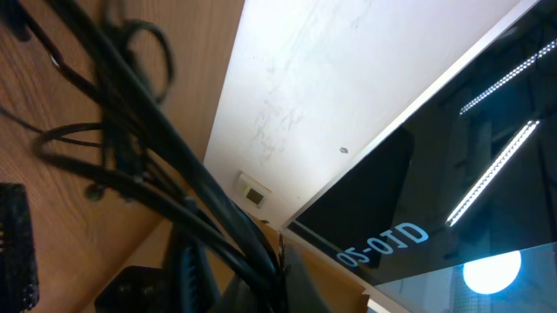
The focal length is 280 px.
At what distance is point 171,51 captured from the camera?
0.41m

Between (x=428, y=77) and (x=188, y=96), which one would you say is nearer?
(x=428, y=77)

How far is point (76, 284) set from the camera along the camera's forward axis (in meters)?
0.63

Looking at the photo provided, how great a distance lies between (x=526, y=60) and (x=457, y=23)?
0.373 ft

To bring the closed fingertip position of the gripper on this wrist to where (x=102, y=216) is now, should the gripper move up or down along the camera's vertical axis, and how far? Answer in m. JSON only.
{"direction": "down", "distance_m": 0.080}

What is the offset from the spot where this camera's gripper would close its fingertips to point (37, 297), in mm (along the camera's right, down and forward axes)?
(-146, 52, 75)

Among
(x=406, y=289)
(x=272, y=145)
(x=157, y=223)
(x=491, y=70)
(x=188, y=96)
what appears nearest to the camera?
(x=491, y=70)

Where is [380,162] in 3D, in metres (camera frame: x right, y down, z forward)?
(0.235, 0.012, 0.654)

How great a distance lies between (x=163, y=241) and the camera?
930mm

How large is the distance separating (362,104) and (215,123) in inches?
17.01

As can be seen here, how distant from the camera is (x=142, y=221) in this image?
77.9cm

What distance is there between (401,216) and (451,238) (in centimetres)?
13.6

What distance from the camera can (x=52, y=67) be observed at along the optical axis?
0.851ft

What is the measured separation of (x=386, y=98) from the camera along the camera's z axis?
1.753ft

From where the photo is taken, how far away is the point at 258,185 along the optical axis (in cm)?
92.9

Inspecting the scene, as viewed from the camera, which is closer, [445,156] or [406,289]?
[445,156]

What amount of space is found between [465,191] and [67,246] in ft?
2.58

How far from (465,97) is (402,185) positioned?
0.26 meters

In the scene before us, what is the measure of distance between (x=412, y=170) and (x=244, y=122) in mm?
428

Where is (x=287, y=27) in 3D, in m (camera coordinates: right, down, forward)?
(0.016, -0.241, 0.523)

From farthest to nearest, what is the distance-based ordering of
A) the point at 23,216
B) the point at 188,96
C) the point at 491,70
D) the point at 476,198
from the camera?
the point at 476,198 > the point at 188,96 > the point at 491,70 > the point at 23,216

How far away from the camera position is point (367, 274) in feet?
3.50

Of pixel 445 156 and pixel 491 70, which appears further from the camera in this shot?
pixel 445 156

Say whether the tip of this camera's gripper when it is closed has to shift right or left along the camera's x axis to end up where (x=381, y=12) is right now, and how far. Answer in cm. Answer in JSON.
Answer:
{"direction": "right", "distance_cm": 16.1}

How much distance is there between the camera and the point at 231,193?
104.2 centimetres

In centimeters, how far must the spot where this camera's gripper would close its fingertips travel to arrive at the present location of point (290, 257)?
1.7

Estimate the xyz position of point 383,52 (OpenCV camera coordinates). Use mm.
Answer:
(178, -178, 479)
